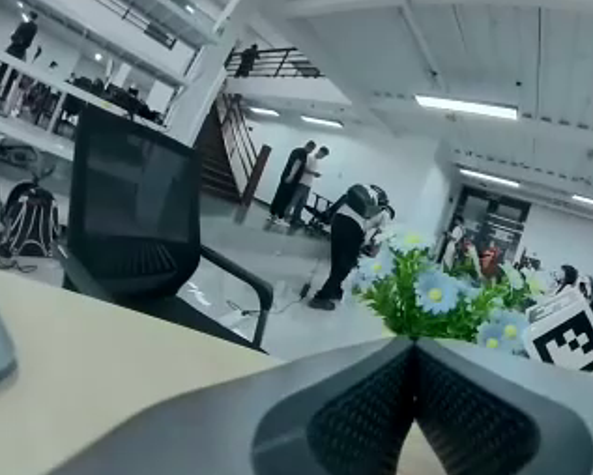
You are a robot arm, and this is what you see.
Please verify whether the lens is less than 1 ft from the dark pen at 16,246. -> not in this picture
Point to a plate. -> not in the image
Does the photo show a flower? -> yes
Need depth of the point at 524,201 from the camera. Give it in feet. A rough figure will do. -> 11 ft
The point at 152,262 is how far from the camera in feet? A rough figure will do. -> 3 ft
